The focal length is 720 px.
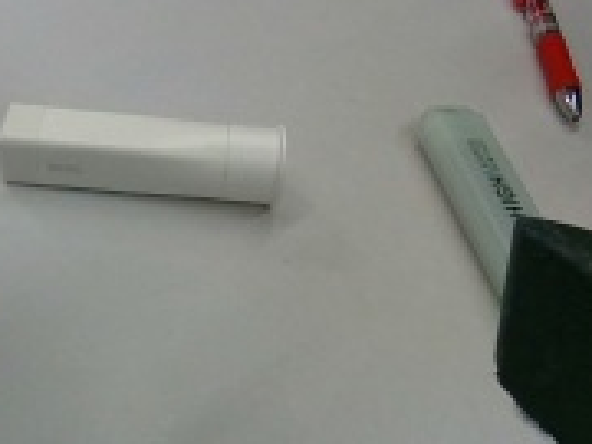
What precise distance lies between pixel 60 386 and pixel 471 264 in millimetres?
137

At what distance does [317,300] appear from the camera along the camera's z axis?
0.715 ft

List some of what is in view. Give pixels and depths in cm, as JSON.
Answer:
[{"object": "red pen", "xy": [541, 34], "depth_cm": 34.5}, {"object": "green highlighter", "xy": [481, 192], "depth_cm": 24.9}, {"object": "white cylindrical stick", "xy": [143, 152], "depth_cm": 21.5}]

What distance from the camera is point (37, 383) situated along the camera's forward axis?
0.578 feet

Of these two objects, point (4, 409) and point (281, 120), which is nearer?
point (4, 409)

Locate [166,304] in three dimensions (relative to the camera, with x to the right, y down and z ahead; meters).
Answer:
(-0.038, 0.024, 0.203)

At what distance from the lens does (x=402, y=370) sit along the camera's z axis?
0.209 m

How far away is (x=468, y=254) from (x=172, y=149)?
104 millimetres

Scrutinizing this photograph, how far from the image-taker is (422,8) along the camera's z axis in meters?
0.359

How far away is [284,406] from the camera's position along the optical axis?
0.626 feet

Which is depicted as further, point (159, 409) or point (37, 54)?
point (37, 54)

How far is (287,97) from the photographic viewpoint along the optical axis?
285 millimetres

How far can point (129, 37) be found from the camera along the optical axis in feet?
0.946

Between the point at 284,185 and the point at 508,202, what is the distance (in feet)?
0.239

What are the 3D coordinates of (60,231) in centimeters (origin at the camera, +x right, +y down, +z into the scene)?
(-7.2, 0.3, 21.1)

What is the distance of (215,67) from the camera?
0.288m

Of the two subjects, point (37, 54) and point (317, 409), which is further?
point (37, 54)

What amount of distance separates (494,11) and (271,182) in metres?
0.200
